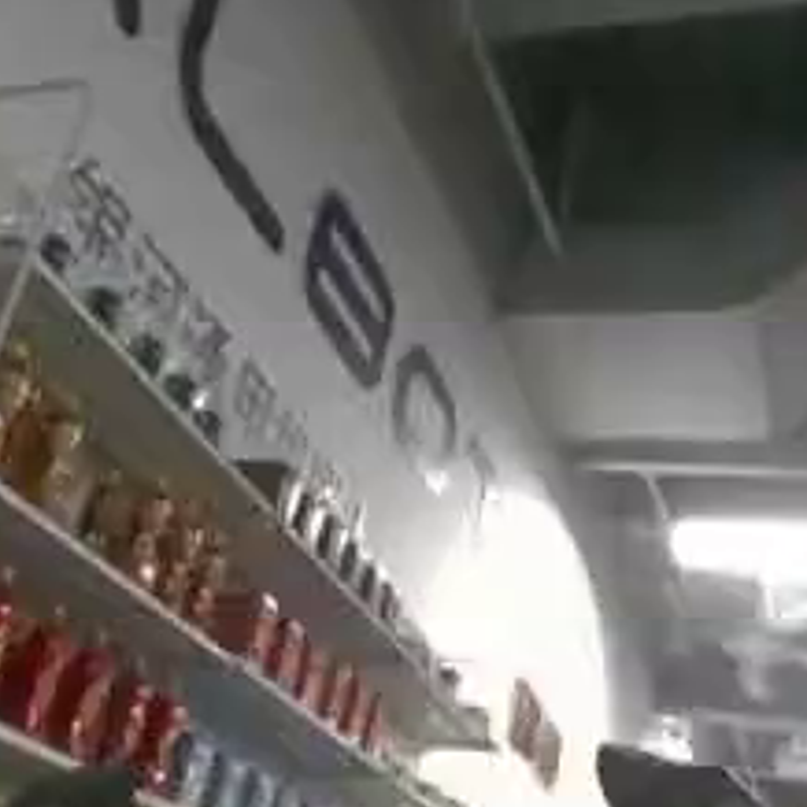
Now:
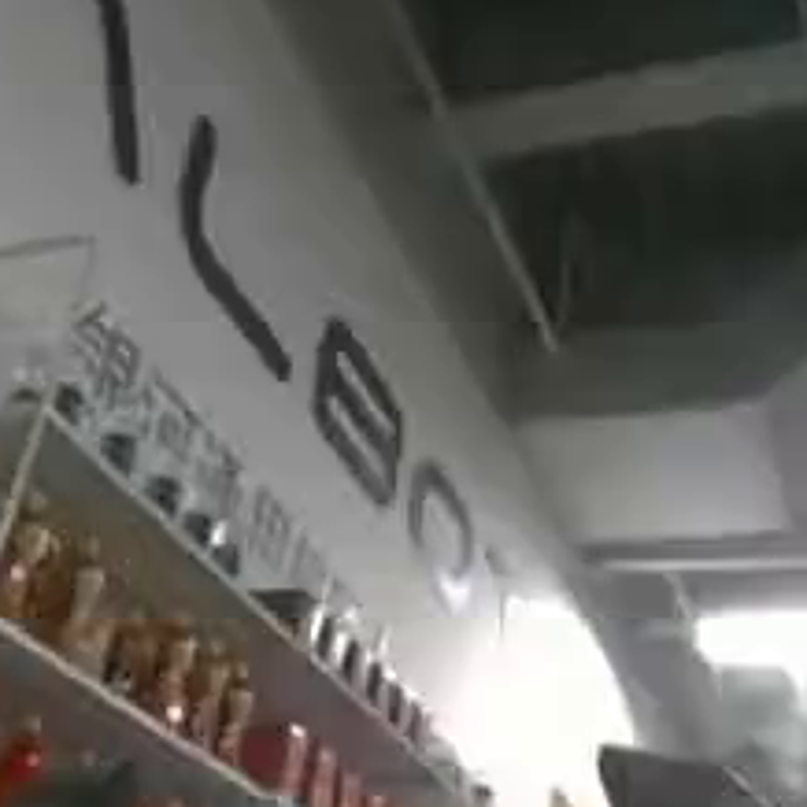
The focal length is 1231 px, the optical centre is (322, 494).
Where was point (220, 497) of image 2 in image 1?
[205, 364]
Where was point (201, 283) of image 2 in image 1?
[197, 144]
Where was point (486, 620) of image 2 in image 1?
[464, 508]
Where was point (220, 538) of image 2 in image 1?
[202, 405]
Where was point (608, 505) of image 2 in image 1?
[593, 403]
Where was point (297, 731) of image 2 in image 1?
[270, 601]
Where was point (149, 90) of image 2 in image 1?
out of view
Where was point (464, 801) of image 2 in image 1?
[430, 682]
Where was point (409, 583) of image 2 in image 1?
[389, 465]
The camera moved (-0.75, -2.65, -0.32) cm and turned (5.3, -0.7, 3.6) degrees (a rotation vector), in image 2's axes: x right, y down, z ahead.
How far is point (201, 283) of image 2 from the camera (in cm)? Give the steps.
Match in image 1: (197, 144)
Lens distortion: small
With the camera's turn undone = (197, 144) rotated by (-5.3, 0.7, -3.6) degrees = (197, 272)
Disparity in y = 272 - 283 = -11 px
Pixels from centre = 272 - 494 = -222 px
Depth = (focal length × move down - pixels from centre × move ahead) / disparity = (1231 × (-2.65) - (-222) × (-0.32)) / (-11) = (-3262.15 - 71.04) / (-11) = -3333.19 / (-11) = 303.0 cm
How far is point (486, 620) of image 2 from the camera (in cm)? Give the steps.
Match in image 1: (464, 508)
Lens distortion: small
With the camera's turn undone = (464, 508) rotated by (-5.3, 0.7, -3.6) degrees = (484, 613)
Disparity in y = 613 - 620 = -7 px, too small to triangulate
Depth ≈ 480.7 cm
